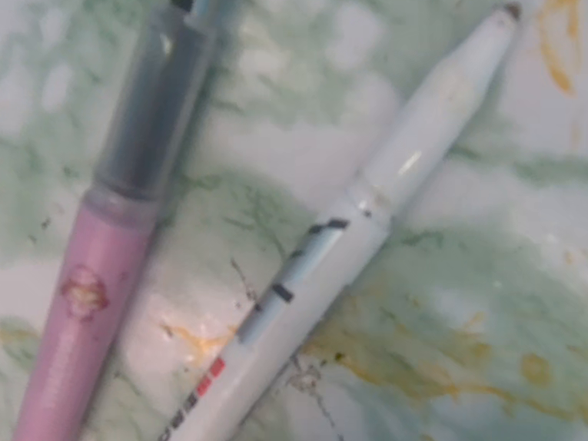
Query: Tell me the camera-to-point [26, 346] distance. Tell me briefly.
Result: It's roughly 10.4 cm from the lens.
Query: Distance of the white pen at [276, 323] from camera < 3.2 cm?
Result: No
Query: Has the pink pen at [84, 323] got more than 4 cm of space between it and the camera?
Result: Yes
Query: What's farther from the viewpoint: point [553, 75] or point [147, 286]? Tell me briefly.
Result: That would be point [147, 286].
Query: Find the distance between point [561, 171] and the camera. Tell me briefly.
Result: About 7.4 cm from the camera.
